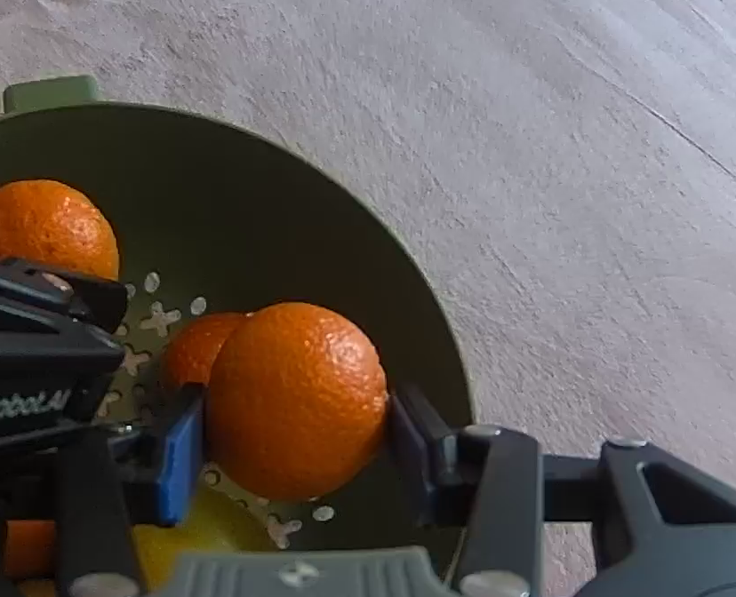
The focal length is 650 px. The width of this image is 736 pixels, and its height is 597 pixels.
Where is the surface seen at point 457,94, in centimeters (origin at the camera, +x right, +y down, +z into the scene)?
(5.7, -12.5, 39.8)

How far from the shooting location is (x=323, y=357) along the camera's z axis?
12.8 centimetres

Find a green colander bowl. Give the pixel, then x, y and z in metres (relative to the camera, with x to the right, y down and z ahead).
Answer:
(276,211), at (-0.030, -0.029, 0.220)

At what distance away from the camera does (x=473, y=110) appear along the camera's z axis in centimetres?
39.3

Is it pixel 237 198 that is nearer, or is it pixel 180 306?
pixel 237 198

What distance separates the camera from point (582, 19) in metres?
0.535

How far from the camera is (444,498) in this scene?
0.098m

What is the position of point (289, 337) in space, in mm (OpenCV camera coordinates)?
(-15, 8, 129)

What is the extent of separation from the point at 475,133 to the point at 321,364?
287 mm

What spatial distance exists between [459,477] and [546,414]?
19.7cm

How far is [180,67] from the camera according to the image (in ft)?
1.086

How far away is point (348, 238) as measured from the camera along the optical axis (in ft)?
0.698

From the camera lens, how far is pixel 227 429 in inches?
4.94

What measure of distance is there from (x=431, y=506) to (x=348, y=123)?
27.9cm

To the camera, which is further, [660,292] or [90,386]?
[660,292]

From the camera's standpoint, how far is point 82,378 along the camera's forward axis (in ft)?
0.306

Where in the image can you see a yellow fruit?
(203, 533)

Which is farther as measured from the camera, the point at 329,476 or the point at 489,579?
the point at 329,476

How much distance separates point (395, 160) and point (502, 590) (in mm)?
299
